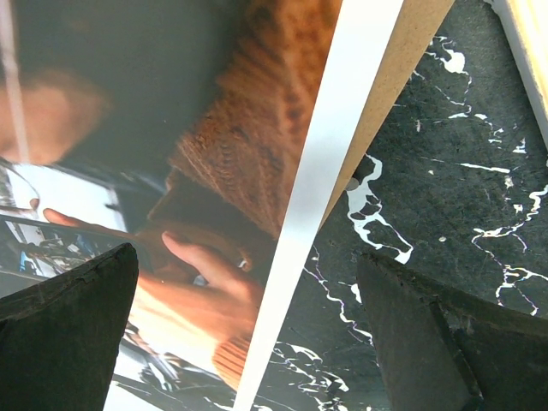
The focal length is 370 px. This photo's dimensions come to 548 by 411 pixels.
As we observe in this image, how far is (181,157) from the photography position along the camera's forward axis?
6.27 inches

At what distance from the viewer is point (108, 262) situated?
0.385ft

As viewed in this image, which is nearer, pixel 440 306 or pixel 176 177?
pixel 440 306

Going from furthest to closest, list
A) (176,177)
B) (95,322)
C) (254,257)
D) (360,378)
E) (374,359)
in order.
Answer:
(360,378), (374,359), (254,257), (176,177), (95,322)

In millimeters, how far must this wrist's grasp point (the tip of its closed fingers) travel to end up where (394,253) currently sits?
78

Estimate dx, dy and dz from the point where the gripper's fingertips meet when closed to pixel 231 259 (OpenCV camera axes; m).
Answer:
(-0.012, 0.010, 0.054)

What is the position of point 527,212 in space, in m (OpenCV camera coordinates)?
(0.101, 0.003, 0.153)

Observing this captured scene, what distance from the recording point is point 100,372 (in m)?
0.109

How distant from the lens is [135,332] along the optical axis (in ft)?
0.962

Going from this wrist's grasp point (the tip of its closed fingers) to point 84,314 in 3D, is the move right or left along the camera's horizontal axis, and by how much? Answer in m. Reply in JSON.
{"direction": "left", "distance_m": 0.041}

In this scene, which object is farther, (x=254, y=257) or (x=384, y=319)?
(x=254, y=257)

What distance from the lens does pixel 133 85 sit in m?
0.139

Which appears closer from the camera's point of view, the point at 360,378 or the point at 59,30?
the point at 59,30

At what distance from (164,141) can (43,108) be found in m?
0.056

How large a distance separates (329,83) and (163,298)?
0.605ft

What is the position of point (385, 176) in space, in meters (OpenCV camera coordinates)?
(0.045, -0.012, 0.153)

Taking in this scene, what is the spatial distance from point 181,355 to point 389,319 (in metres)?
0.242

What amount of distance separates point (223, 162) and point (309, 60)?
56 millimetres

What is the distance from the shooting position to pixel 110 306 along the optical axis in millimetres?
117

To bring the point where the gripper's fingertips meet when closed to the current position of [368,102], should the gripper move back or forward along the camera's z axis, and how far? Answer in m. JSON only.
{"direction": "back", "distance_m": 0.021}

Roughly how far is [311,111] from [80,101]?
9.5cm

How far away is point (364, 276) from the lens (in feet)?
0.464

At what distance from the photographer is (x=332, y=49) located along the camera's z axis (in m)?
0.118

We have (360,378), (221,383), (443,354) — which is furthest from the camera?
(221,383)

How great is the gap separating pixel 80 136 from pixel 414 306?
5.93 inches

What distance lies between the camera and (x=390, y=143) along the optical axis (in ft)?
0.466

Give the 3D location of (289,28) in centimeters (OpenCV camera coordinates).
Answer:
(0.5, -5.5, 11.6)
